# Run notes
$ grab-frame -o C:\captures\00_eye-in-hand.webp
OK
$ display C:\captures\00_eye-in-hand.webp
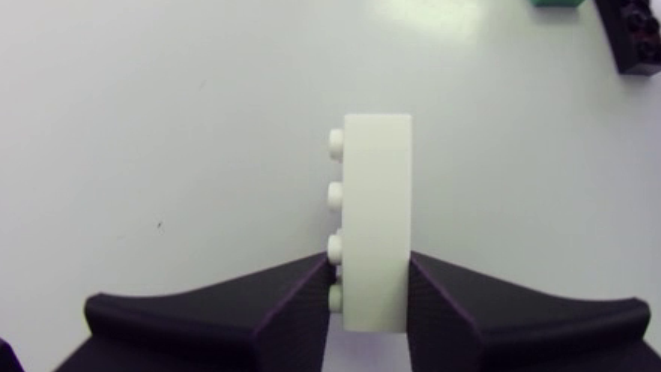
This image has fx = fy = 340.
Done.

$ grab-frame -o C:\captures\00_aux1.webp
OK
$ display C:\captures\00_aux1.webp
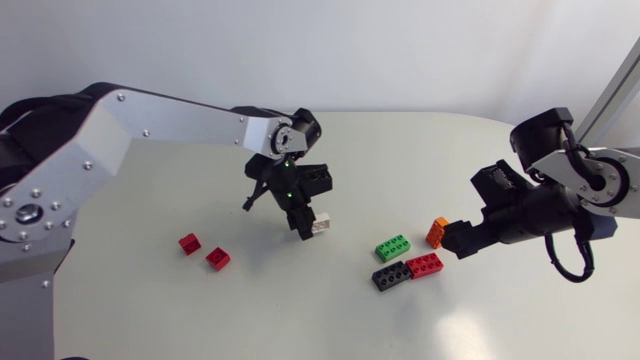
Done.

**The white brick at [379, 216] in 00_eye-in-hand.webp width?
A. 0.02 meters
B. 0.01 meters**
A.

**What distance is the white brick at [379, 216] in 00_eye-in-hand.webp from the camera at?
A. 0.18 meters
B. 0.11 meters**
B.

